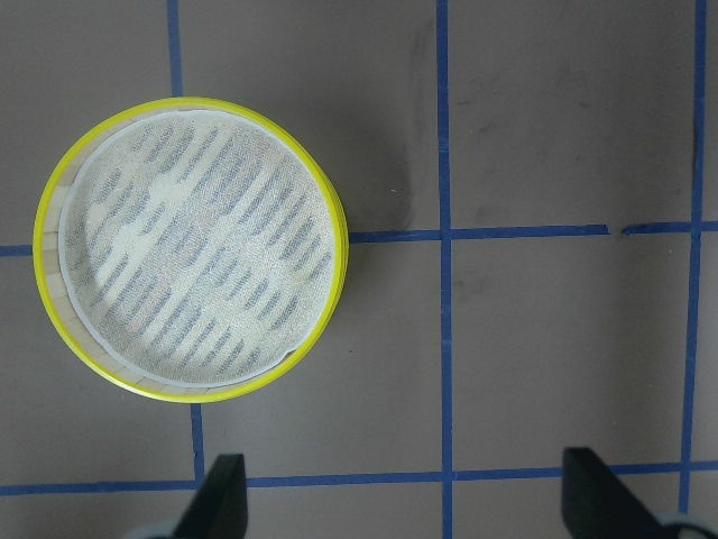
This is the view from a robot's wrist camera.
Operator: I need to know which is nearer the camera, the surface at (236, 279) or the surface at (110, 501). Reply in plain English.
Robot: The surface at (236, 279) is closer to the camera.
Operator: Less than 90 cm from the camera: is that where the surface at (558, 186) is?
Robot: Yes
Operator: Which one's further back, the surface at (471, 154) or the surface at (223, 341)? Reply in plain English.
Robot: The surface at (471, 154) is farther.
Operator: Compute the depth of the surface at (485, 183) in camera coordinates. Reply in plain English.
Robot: The surface at (485, 183) sits about 47.9 cm away.
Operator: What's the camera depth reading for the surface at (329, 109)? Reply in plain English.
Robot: Roughly 47.1 cm.
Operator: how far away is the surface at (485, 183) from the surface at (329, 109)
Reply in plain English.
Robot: 15.8 cm or so.
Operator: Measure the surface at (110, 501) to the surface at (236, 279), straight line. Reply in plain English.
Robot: Around 29.4 cm, point to point.
